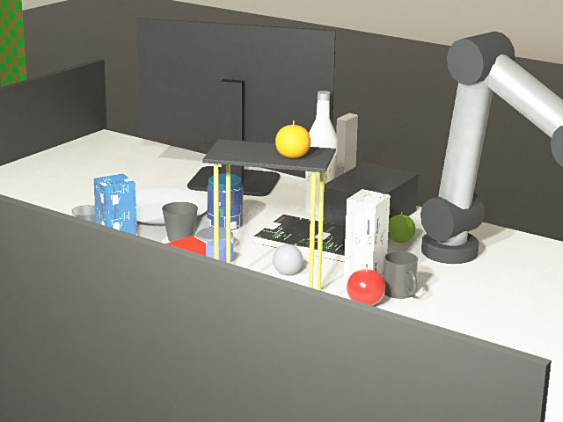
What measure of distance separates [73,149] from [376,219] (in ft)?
3.959

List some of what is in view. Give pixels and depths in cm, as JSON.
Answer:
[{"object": "box", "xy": [366, 232], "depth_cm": 251.9}, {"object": "mug", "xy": [400, 274], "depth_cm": 251.3}]

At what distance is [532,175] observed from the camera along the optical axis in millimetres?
5153

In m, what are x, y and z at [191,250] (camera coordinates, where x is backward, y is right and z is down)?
(-2.650, -0.198, 0.086)

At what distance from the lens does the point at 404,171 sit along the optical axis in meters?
2.978

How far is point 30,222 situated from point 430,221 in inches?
36.29

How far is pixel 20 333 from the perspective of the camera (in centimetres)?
236.8

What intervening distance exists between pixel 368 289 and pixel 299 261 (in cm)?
21.4

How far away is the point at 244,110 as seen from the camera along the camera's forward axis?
10.146 feet

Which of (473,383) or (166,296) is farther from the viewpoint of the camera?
(166,296)

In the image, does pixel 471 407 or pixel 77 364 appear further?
pixel 77 364

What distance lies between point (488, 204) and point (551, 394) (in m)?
2.696

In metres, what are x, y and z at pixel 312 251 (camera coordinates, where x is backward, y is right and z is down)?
(-2.415, 0.062, 0.080)

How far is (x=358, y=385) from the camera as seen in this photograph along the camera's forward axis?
1918 millimetres

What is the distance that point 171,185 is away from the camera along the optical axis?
123.82 inches

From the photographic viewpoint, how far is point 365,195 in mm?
2537

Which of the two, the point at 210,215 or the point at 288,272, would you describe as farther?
the point at 210,215

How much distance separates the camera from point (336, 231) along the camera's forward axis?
111.33 inches
